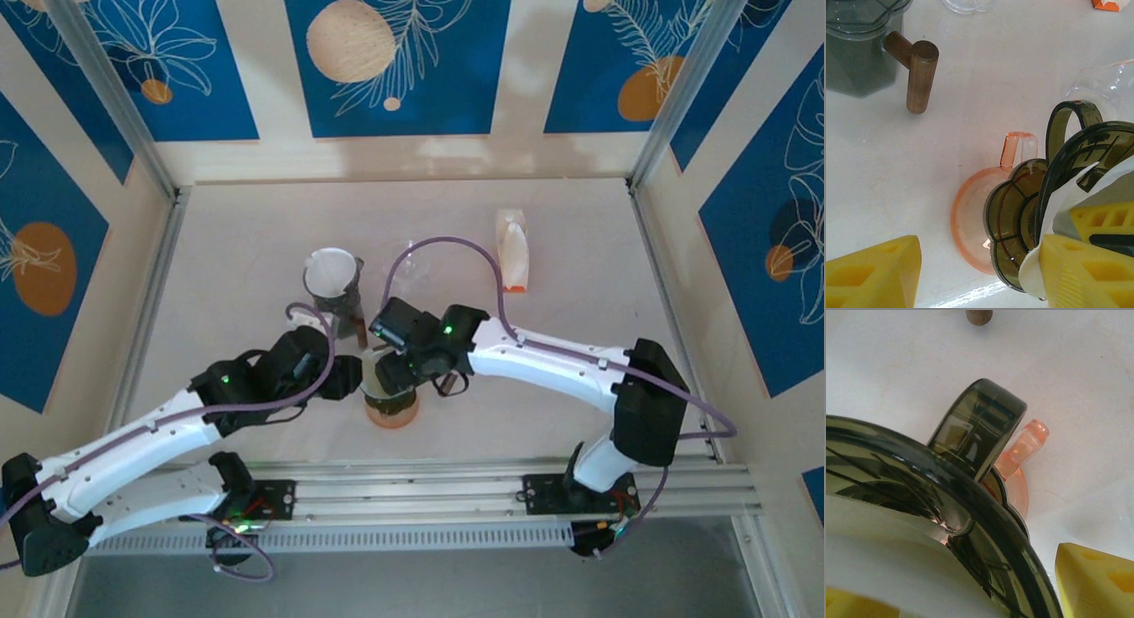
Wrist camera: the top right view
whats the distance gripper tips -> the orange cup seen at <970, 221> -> About 16.1 centimetres from the orange cup seen at <970, 221>.
